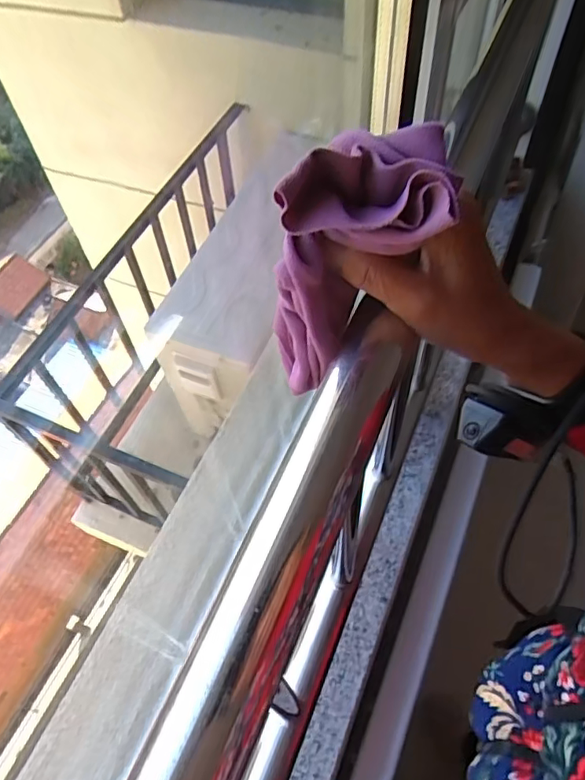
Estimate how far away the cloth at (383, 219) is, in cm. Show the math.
Endpoints: (444, 129), (275, 331)
Real size ~ 12.9 cm
Size in the image = sqrt((444 - 275)**2 + (331 - 129)**2) = 263 px
Focal length ~ 560 px
Distance = focal length * real size / size in the image = 560 * 12.9 / 263 = 27.5 cm
